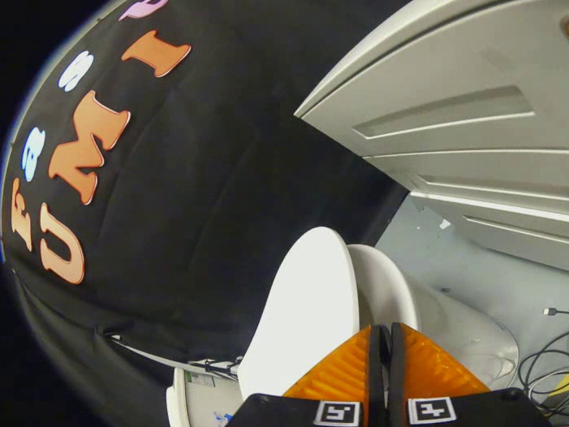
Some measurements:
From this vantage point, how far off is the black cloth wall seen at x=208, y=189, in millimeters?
1000 millimeters
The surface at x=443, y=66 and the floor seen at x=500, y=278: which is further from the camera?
the floor seen at x=500, y=278
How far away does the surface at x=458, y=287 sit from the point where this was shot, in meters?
0.62 meters
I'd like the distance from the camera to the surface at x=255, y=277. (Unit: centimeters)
117 centimeters
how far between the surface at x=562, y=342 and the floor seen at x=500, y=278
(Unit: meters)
0.28 meters
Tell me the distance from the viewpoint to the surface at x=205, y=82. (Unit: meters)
0.88 meters
